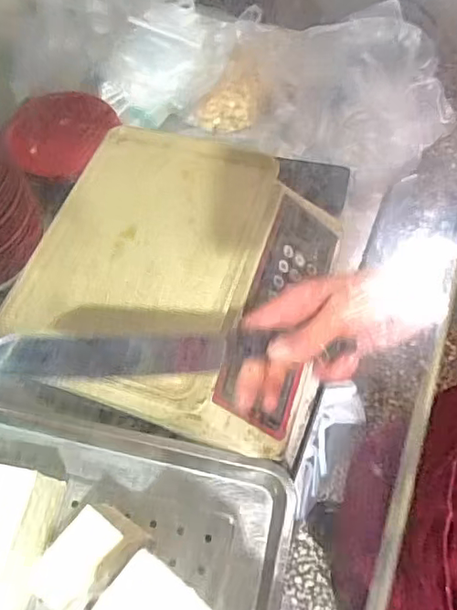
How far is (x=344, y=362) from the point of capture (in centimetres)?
44.1

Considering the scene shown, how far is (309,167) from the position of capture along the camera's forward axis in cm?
78.9

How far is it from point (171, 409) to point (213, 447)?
0.225ft

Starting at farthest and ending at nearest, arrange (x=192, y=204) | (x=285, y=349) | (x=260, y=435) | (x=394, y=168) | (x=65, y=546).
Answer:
(x=394, y=168), (x=192, y=204), (x=260, y=435), (x=65, y=546), (x=285, y=349)

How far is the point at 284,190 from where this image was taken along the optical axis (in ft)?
2.184

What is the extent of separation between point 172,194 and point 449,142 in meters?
0.402

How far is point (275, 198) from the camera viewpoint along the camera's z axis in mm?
648

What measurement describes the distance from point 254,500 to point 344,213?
415 mm

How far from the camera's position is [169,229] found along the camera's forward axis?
0.616 metres

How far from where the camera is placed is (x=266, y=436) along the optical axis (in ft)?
1.886

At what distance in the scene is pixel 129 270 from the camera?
1.926ft

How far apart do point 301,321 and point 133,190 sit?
315 millimetres

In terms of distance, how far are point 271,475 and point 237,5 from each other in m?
1.031

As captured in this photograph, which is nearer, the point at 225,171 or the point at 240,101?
the point at 225,171

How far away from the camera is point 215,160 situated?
0.649m

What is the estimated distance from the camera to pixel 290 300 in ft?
1.431

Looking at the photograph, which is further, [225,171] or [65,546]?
[225,171]

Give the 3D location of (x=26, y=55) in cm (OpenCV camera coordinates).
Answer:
(-28.9, -35.7, 74.7)

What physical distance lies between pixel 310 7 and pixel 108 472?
0.966 meters

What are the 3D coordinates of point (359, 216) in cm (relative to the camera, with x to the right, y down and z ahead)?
(18.4, -12.6, 77.1)

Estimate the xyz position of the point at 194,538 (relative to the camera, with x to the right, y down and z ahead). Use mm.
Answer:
(-35, 230, 556)

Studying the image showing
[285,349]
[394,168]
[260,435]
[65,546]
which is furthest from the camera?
[394,168]

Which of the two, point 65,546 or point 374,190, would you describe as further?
point 374,190
